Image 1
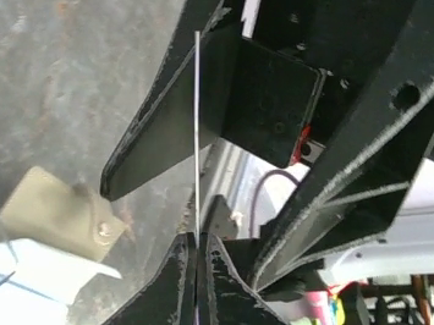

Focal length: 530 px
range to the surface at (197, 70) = 0.210 m
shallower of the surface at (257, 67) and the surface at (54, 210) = the surface at (257, 67)
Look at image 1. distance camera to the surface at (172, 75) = 0.204 m
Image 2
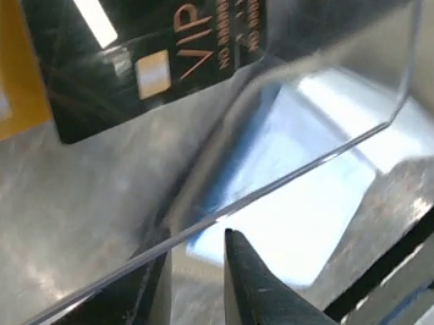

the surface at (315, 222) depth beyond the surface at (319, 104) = 0.042 m
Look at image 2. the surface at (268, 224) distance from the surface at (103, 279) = 0.069 m
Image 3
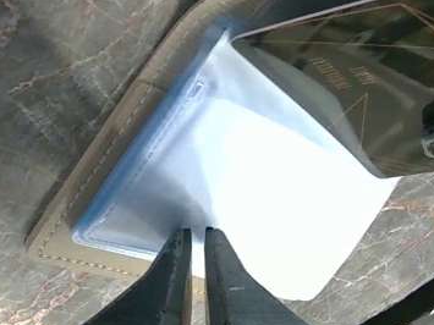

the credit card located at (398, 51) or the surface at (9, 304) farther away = the surface at (9, 304)
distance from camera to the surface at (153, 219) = 0.141 m
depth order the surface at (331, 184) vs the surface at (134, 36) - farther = the surface at (331, 184)
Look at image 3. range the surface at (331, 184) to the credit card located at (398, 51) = 0.055 m
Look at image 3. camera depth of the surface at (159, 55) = 0.118 m
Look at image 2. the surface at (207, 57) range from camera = 0.141 m
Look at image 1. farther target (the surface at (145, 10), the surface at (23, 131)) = the surface at (145, 10)
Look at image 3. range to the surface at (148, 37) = 0.116 m
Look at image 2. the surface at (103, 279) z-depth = 0.189 m
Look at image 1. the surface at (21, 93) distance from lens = 0.404 m
